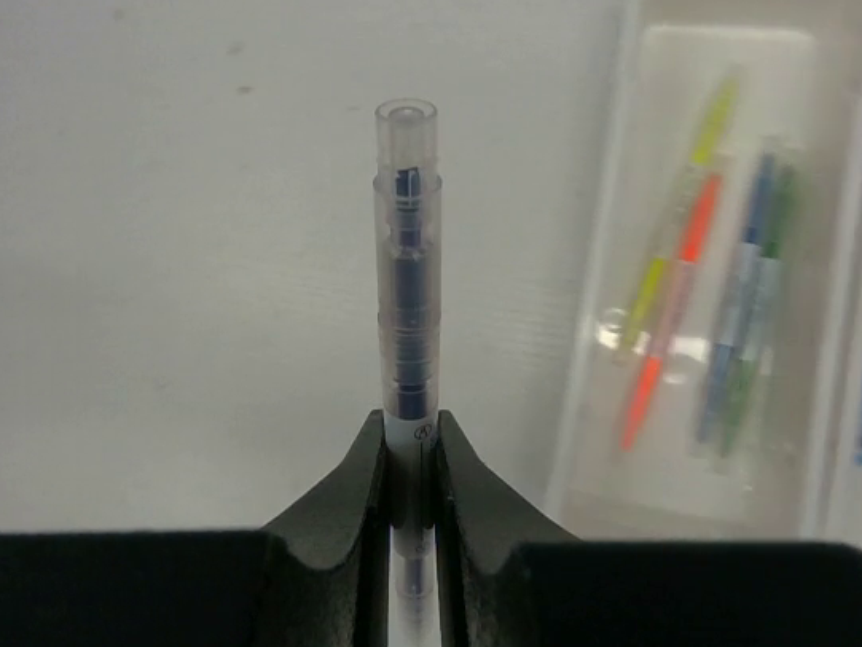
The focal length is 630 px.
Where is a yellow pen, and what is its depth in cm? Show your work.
Pixel: (720, 105)
Edges: (618, 357), (737, 66)
Size in pixels = sqrt((737 - 618)^2 + (357 - 66)^2) = 314 px
Actual size: about 15.3 cm
Distance = focal length * actual size / size in pixels = 630 * 15.3 / 314 = 30.7 cm
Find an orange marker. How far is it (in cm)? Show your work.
Pixel: (697, 230)
Edges: (628, 448), (715, 173)
Size in pixels = sqrt((715 - 628)^2 + (448 - 173)^2) = 288 px
Actual size: about 13.8 cm
Distance = focal length * actual size / size in pixels = 630 * 13.8 / 288 = 30.2 cm
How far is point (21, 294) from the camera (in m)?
0.392
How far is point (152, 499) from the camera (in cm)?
35.9
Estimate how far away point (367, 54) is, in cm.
35.1
